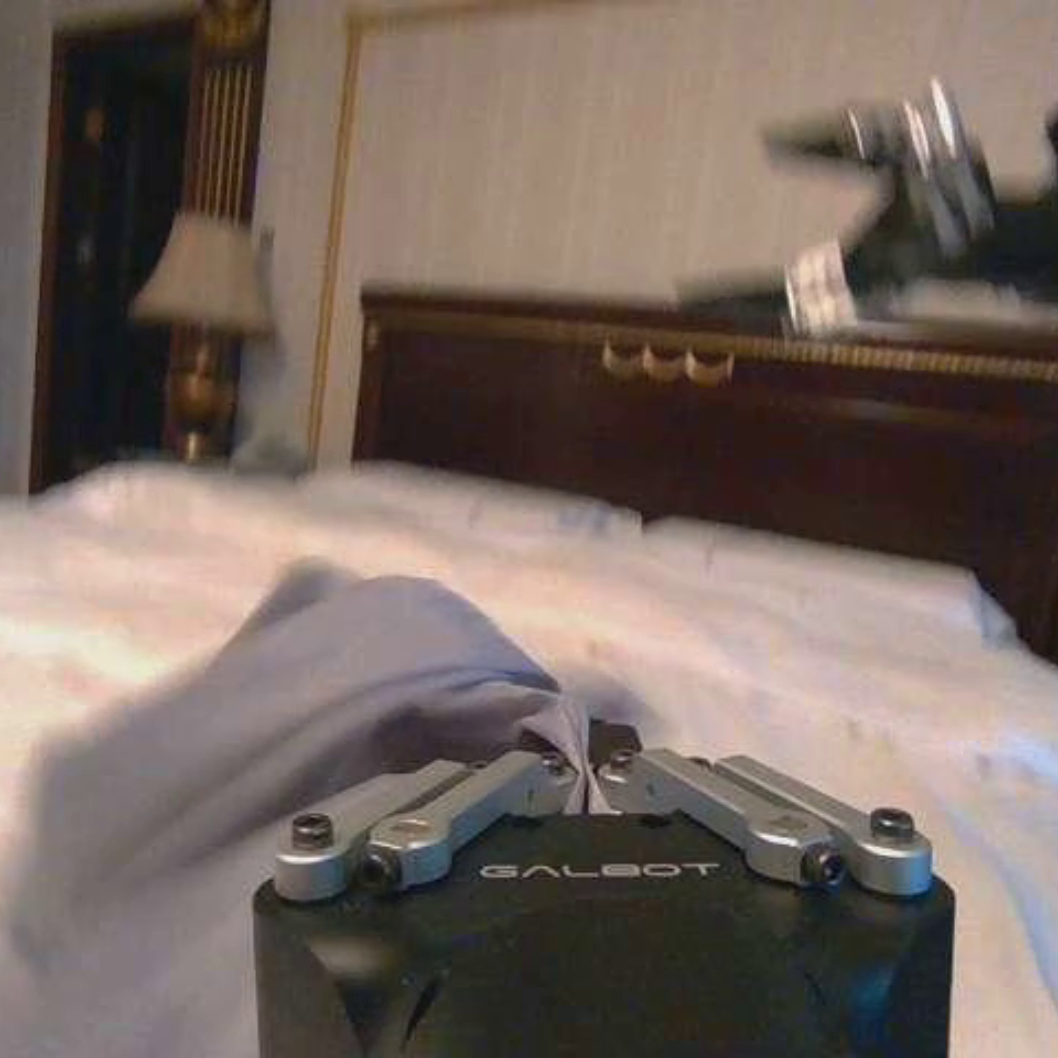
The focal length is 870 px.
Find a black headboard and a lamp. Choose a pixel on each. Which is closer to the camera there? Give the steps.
Black headboard: pixel (743, 441), depth ≈ 205.4 cm
Lamp: pixel (206, 278), depth ≈ 254.9 cm
Depths: 205.4 < 254.9
Closer to the camera: black headboard
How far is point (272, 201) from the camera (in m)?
2.825
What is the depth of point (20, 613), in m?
0.900
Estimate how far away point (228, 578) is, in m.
1.189
